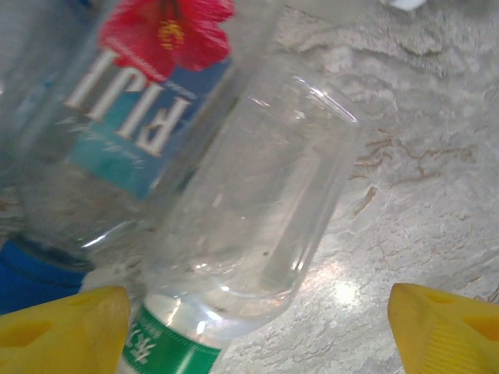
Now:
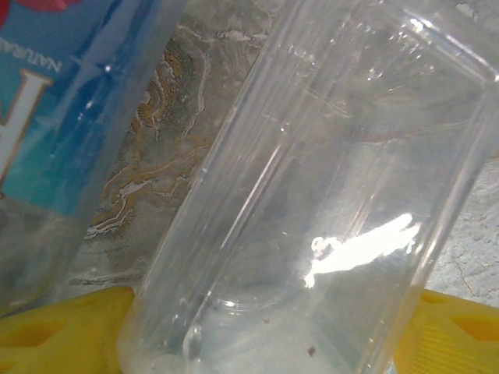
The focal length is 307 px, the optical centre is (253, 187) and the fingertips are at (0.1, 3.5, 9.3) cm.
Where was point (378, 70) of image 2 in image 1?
[303, 113]
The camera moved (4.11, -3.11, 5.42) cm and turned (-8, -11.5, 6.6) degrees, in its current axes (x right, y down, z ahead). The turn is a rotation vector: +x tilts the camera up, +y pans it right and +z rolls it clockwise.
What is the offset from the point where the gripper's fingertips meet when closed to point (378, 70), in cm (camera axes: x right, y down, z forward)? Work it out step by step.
Same point in image 1: (303, 113)
Lens distortion: small
Corrected for the turn = (303, 113) rotated by (8, 11.5, -6.6) degrees = (361, 51)
Disparity in y = 51 - 70 = -19 px
Pixels from centre = 51 - 187 = -136 px
Depth = (focal length · move down - pixels from centre · move ahead) / disparity = (307 · (-3.11) - (-136) · 5.42) / (-19) = (-954.77 - (-737.12)) / (-19) = -217.65 / (-19) = 11.5 cm
Right of the camera = (x - centre x) · depth / focal length = (378 - 253) · 11.5 / 307 = 4.7 cm
Down from the camera = (y - centre y) · depth / focal length = (70 - 187) · 11.5 / 307 = -4.4 cm
Offset = (right, down, depth) - fingertips = (4.7, -4.4, 11.5) - (0.1, 3.5, 9.3) = (4.6, -7.9, 2.2) cm
Between the fingers? no
